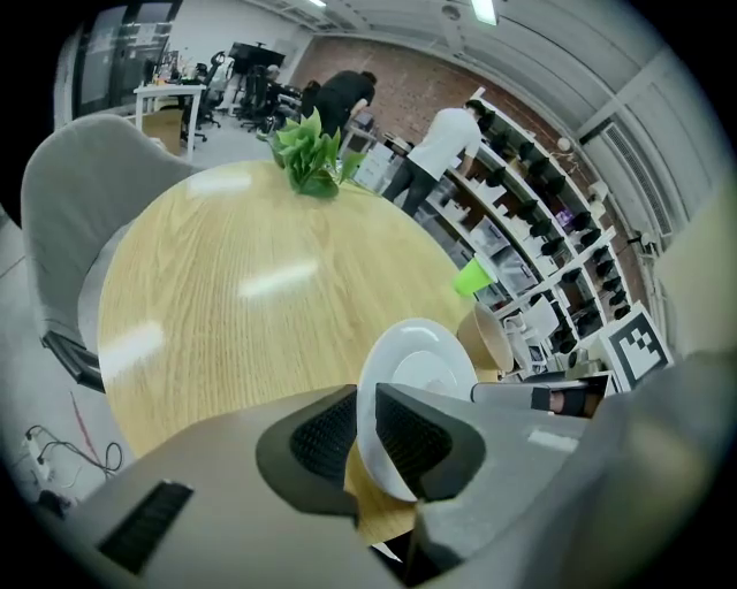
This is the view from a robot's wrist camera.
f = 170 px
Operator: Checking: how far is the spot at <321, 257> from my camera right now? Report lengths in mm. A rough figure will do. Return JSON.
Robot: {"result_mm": 192}
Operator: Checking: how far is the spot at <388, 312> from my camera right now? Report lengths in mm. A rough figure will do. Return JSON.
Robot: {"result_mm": 199}
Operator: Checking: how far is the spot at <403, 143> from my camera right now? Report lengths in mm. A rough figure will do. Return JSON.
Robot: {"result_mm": 1817}
